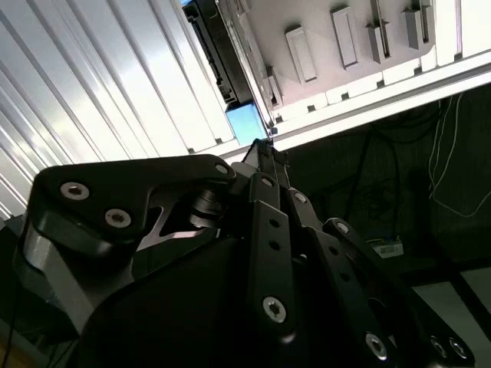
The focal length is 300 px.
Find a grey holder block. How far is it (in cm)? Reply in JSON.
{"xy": [295, 37], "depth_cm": 30.1}
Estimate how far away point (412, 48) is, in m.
0.305
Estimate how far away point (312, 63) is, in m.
0.318
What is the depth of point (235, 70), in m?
0.189
